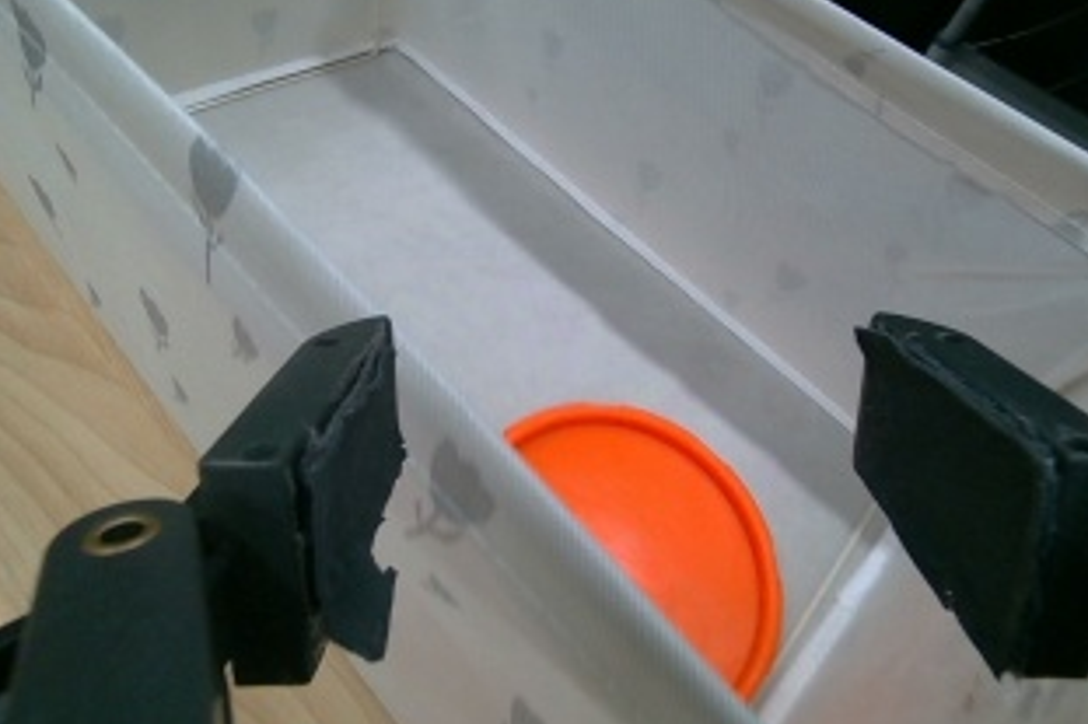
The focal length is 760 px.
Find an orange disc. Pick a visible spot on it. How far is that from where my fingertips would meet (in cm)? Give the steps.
Where the fingertips would meet: at (625, 355), depth: about 11.2 cm
Orange disc: at (662, 529), depth: about 34.5 cm
Ahead = object depth - fingertip depth = 34.5 - 11.2 = 23.3 cm
Right of the fingertips: about 3.5 cm
Down from the fingertips: about 9.3 cm
Total distance = sqrt(ahead^2 + right^2 + down^2) = sqrt(23.3^2 + 3.5^2 + 9.3^2) = 25.3 cm
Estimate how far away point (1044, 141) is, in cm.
30.5
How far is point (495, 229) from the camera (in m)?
0.455
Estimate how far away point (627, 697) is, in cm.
14.3
